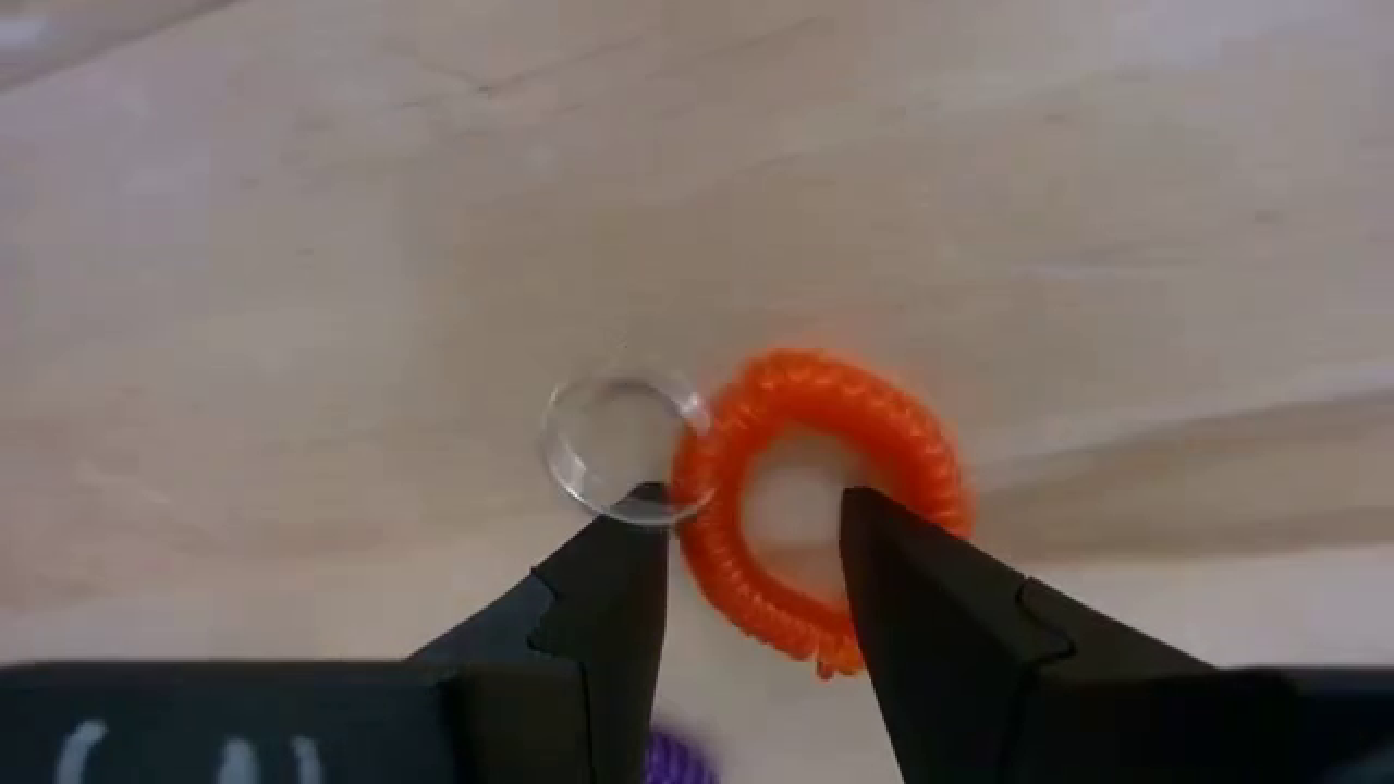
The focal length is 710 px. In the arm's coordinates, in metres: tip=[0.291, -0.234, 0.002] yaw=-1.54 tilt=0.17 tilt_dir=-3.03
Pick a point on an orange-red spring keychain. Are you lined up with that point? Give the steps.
Orange-red spring keychain: pixel (796, 390)
Spot straight below the gripper: (767, 513)
Gap right in the image ≈ 0.003 m
Gap up in the image ≈ 0.024 m
Image right, in the arm's axes = (cos(yaw), sin(yaw)) = (cos(-1.54), sin(-1.54)) = (0.031, -1.000)
Image up, in the arm's axes = (-sin(yaw), cos(yaw)) = (1.000, 0.031)
Move = gap right * image right + gap up * image up = 0.003 * (0.031, -1.000) + 0.024 * (1.000, 0.031) = (0.024, -0.002) m
Target = tip + move = (0.291, -0.234) + (0.024, -0.002) = (0.315, -0.236) m
Distance to move = sqrt(0.024^2 + (-0.002)^2) = 0.024 m
Lined up (within 0.02 m)? 0.024 >= 0.02, so no
